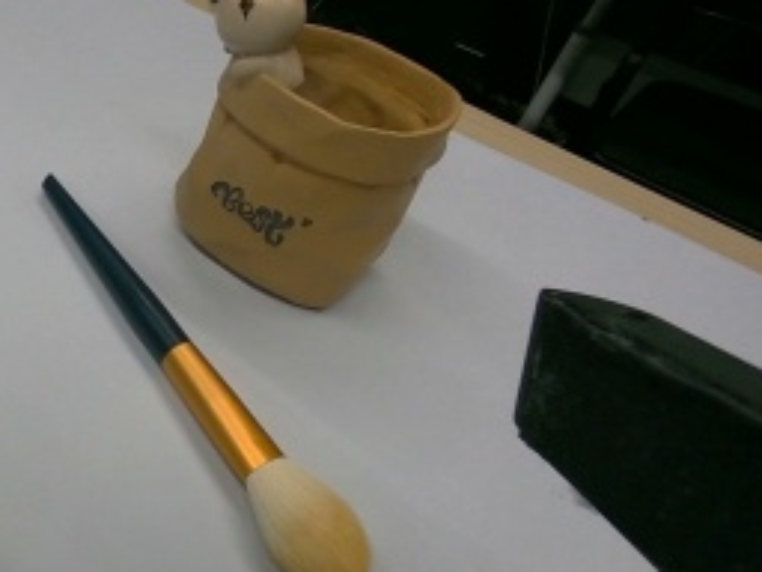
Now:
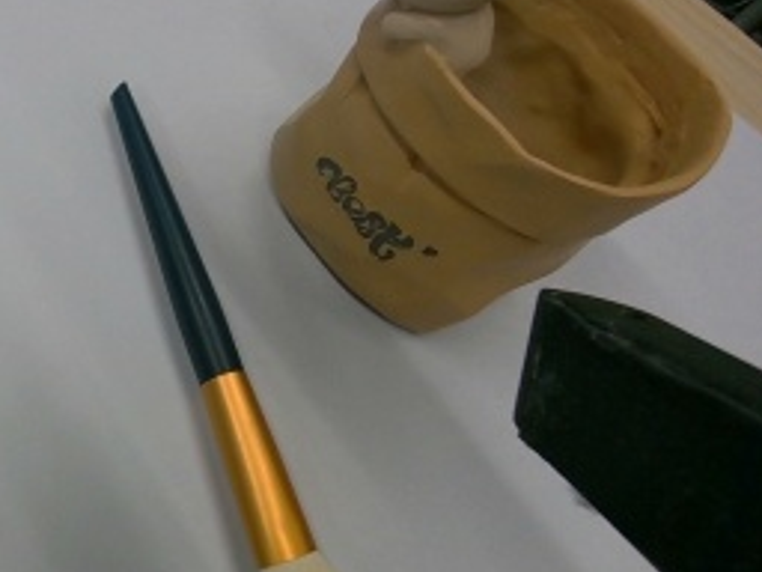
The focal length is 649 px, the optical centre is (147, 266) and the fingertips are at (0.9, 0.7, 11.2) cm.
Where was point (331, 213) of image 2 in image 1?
[230, 222]
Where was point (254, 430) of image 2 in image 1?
[210, 378]
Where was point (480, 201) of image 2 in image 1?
[328, 166]
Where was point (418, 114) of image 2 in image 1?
[269, 121]
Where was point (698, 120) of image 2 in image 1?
[444, 102]
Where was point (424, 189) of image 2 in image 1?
[288, 174]
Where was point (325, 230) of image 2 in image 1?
[230, 240]
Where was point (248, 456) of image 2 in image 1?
[211, 397]
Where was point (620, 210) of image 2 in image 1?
[417, 148]
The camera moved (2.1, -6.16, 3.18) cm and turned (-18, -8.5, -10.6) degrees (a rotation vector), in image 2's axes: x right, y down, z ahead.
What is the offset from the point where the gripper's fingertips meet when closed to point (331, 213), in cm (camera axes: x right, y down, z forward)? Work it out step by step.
Match in image 1: (230, 222)
Lens distortion: small
Without the rotation = (230, 222) rotated by (18, 8.5, 10.6) degrees = (368, 29)
Shift in y = 29 - 213 = -184 px
Pixels from centre = 29 - 266 = -237 px
Depth = (focal length * move down - pixels from centre * move ahead) / shift = (649 * (-6.16) - (-237) * 3.18) / (-184) = (-3997.84 - (-753.66)) / (-184) = -3244.18 / (-184) = 17.6 cm
Right of the camera = (x - centre x) * depth / focal length = (331 - 147) * 17.6 / 649 = 5.0 cm
Down from the camera = (y - centre y) * depth / focal length = (213 - 266) * 17.6 / 649 = -1.4 cm
Offset = (right, down, depth) - fingertips = (5.0, -1.4, 17.6) - (0.9, 0.7, 11.2) = (4.1, -2.1, 6.4) cm
If I closed now, would that point be between the fingertips? no
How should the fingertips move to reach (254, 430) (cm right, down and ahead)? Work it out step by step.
Match in image 1: (210, 378)
Lens distortion: small
Without the rotation = (210, 378) rotated by (18, 8.5, 10.6) degrees = (306, 192)
Shift in y = 192 - 430 = -238 px
Pixels from centre = 192 - 266 = -74 px
Depth = (focal length * move down - pixels from centre * move ahead) / shift = (649 * (-6.16) - (-74) * 3.18) / (-238) = (-3997.84 - (-235.32)) / (-238) = -3762.52 / (-238) = 15.8 cm
Right of the camera = (x - centre x) * depth / focal length = (254 - 147) * 15.8 / 649 = 2.6 cm
Down from the camera = (y - centre y) * depth / focal length = (430 - 266) * 15.8 / 649 = 4.0 cm
Offset = (right, down, depth) - fingertips = (2.6, 4.0, 15.8) - (0.9, 0.7, 11.2) = (1.7, 3.3, 4.6) cm
If I closed now, would that point be between the fingertips? no
